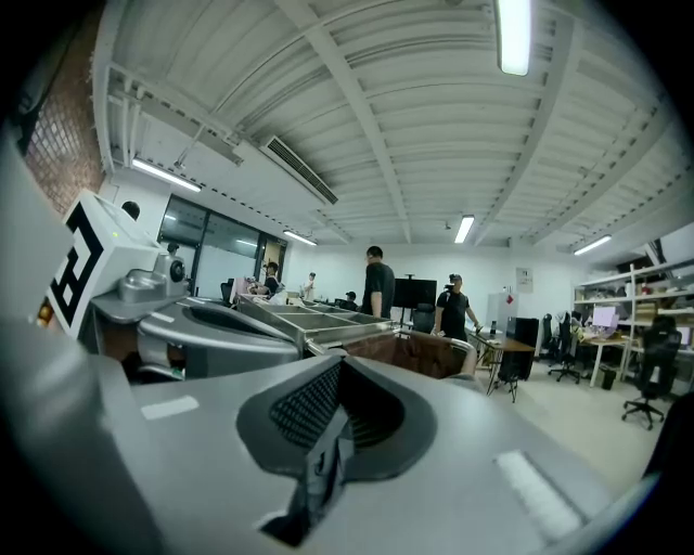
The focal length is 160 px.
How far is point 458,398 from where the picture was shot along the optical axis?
5.8 cm

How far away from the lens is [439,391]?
6.6 centimetres
